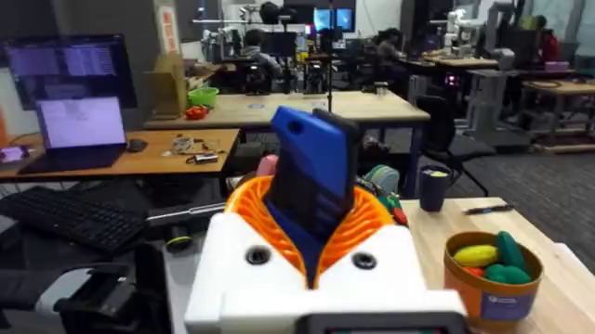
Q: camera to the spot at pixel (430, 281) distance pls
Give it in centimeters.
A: 63.5 centimetres
